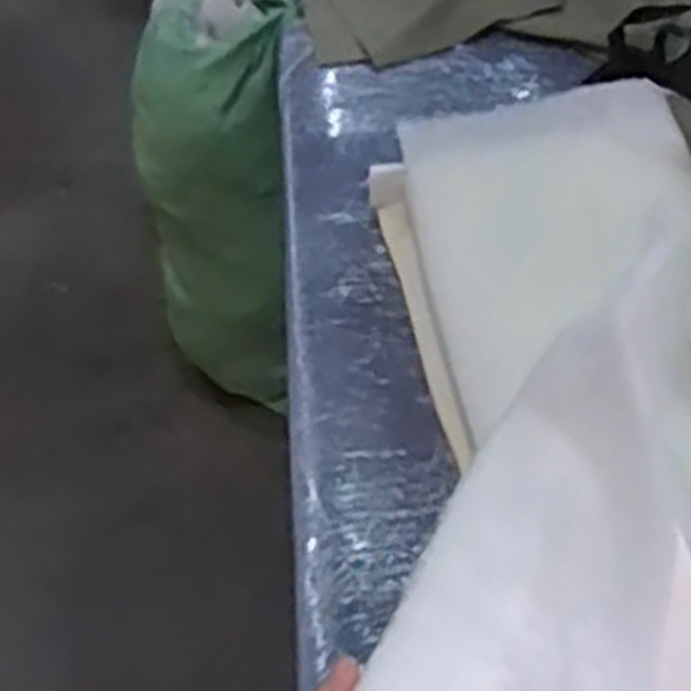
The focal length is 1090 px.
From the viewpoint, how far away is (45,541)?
179.4cm

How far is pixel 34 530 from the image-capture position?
1.80m

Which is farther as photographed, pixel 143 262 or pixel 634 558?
pixel 143 262

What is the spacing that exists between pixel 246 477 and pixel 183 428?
5.40 inches

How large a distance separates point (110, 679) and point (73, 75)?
52.99 inches

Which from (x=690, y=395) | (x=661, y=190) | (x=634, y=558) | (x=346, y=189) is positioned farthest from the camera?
(x=346, y=189)

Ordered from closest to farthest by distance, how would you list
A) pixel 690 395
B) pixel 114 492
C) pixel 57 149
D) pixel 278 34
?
pixel 690 395 → pixel 278 34 → pixel 114 492 → pixel 57 149

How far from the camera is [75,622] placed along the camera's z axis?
1.74 metres

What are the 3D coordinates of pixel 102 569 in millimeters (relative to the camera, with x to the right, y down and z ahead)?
(-374, 343, 1773)

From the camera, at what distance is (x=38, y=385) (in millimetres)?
1933

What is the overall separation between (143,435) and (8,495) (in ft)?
0.74

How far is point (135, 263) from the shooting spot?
198.4 cm

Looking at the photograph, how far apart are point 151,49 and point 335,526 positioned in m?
0.85

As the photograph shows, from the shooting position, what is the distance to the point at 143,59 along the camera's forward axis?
1.56 meters

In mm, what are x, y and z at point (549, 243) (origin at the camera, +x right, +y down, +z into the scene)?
(198, -99, 1046)

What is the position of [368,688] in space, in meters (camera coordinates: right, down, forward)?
(0.011, 0.150, 0.499)

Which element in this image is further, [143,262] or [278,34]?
[143,262]

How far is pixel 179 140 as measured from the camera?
1509 mm

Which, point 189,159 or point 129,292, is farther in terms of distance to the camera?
point 129,292

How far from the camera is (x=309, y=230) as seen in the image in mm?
1201

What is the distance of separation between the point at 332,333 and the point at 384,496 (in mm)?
205

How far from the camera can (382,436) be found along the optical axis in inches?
40.52

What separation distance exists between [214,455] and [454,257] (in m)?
0.85
